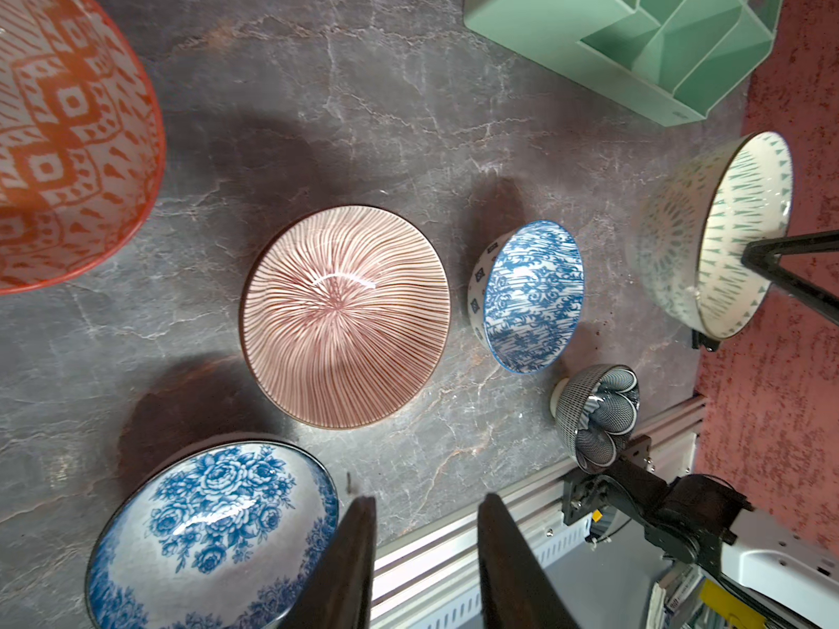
[request] In the gripper frame, what is the left/right and up/down move toward the orange geometric bowl @ column 36, row 141 in mm? Roughly is fine.
[reply] left by 176 mm and up by 81 mm
[request] How far ahead of the fingertips, along the approach axis, is the round pinkish striped ceramic bowl @ column 345, row 315 in mm? Roughly is fine.
[reply] approx. 144 mm
[request] The round pinkish striped ceramic bowl @ column 345, row 315 sits on which side of the fingers, left or right?
[reply] left
[request] find the forward offset of the orange geometric bowl @ column 36, row 141 from the fingertips along the tool axis
(Unit: mm) Roughly is fine.
[reply] approx. 113 mm
